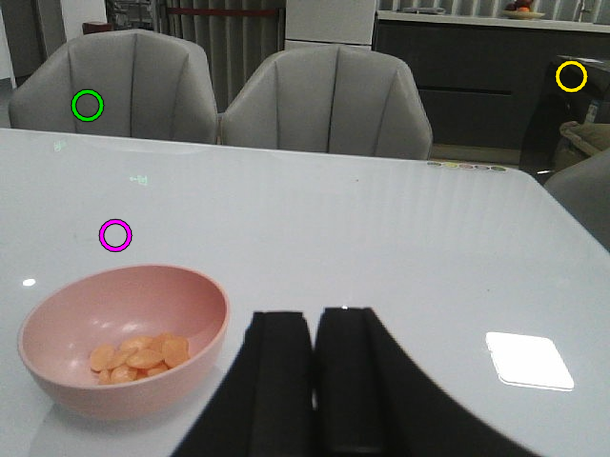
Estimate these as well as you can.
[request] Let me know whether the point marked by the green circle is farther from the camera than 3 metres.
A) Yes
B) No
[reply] B
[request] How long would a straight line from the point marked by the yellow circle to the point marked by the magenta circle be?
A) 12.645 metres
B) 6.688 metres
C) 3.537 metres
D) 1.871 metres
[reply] D
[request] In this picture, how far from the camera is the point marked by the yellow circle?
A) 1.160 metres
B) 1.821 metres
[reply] B
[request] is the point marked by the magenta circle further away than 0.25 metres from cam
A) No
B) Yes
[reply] B
